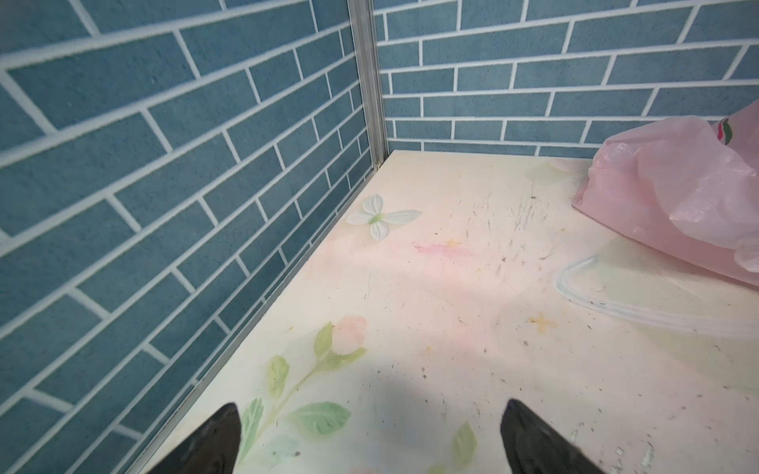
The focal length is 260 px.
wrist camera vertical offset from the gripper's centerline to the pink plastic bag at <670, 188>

2.7 centimeters up

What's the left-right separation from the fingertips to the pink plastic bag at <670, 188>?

31.3 centimeters right

